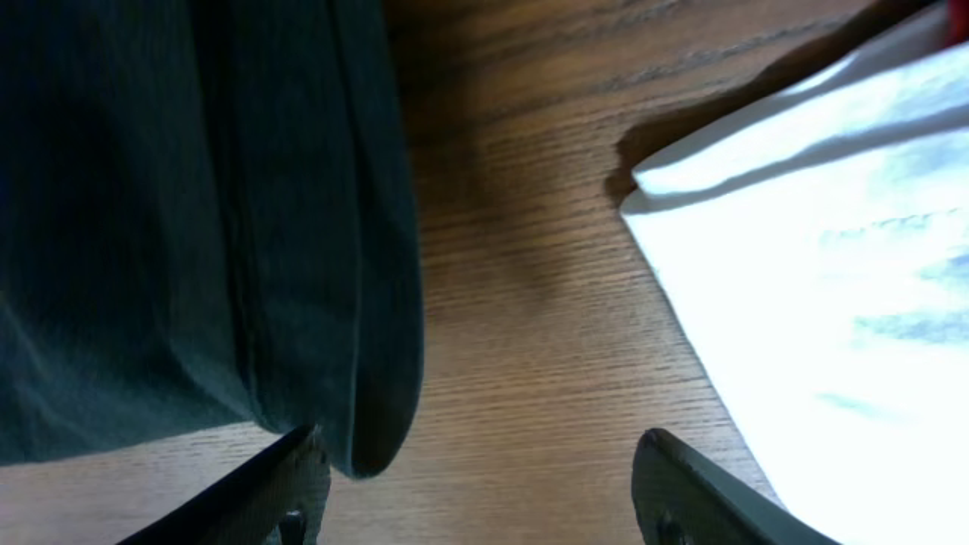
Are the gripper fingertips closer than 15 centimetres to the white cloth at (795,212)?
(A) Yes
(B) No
A
